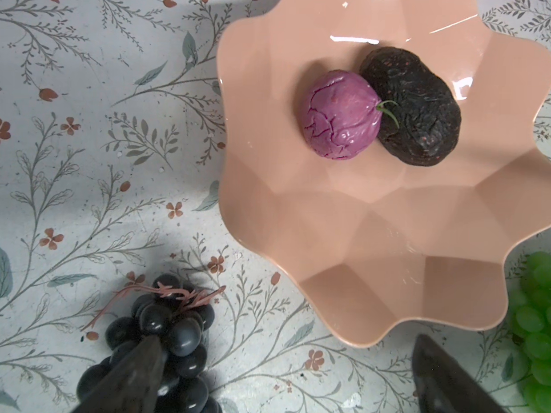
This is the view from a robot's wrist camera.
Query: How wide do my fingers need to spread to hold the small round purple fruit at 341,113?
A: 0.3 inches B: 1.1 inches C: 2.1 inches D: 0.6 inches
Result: C
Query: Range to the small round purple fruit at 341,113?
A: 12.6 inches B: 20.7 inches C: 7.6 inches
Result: C
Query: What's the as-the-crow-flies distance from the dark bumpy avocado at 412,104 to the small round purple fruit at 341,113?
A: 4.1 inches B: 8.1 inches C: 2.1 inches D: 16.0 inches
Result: C
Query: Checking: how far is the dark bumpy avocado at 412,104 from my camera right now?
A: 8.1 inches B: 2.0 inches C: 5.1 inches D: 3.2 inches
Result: A
